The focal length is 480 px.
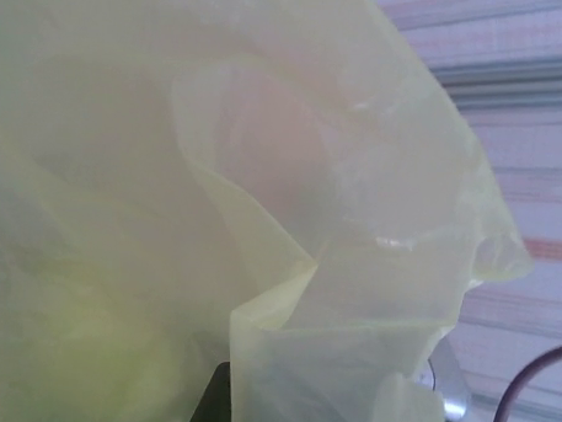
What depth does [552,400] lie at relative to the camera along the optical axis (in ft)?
2.22

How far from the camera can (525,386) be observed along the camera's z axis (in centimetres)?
69.2

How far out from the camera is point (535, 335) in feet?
2.30

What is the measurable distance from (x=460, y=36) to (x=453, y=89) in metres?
0.12

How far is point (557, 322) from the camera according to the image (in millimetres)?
693

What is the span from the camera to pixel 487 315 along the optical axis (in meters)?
0.73

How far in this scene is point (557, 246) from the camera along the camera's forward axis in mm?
714

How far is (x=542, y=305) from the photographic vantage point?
705 mm

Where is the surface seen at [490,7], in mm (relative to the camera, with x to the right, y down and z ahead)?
(266, -260, 641)

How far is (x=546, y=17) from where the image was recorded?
0.65 metres

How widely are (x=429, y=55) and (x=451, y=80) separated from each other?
2.51 inches

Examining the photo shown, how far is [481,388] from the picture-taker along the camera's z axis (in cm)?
71.3

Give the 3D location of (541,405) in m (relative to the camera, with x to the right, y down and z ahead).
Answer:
(0.354, 0.265, 0.680)

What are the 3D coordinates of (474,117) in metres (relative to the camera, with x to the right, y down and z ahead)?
(0.308, -0.150, 0.801)

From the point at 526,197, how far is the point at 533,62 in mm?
200
